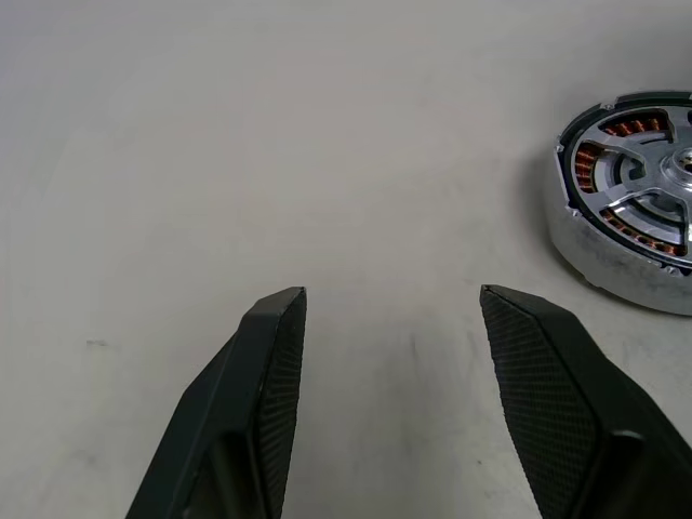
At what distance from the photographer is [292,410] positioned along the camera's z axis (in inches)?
3.21

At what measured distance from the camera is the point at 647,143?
15.9 cm

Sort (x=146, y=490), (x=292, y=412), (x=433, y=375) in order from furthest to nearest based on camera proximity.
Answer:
(x=433, y=375) → (x=292, y=412) → (x=146, y=490)

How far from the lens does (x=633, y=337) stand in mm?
142

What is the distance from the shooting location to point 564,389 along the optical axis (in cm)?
6.5

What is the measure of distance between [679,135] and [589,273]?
0.212 feet

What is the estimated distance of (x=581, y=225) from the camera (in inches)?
5.72

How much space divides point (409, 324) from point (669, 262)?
84mm

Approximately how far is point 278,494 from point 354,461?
47 millimetres

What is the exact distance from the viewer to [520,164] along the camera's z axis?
18.6cm

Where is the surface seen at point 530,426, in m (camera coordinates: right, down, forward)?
(0.034, 0.030, 0.077)

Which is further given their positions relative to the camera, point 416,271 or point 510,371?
point 416,271

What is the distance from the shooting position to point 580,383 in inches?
2.46

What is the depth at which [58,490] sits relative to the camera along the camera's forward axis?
0.124 m

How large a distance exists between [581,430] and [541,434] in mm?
13

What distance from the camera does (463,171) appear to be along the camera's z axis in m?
0.187

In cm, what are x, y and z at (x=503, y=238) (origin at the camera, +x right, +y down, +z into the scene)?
(6.2, -0.9, 16.6)

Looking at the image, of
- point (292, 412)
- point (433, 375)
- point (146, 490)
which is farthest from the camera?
point (433, 375)

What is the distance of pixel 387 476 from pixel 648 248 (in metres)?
0.108

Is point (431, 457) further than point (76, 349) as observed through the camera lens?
No

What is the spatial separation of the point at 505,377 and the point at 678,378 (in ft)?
0.279

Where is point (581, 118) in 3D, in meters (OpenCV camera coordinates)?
(0.095, -0.058, 0.169)

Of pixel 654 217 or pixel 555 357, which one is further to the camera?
pixel 654 217
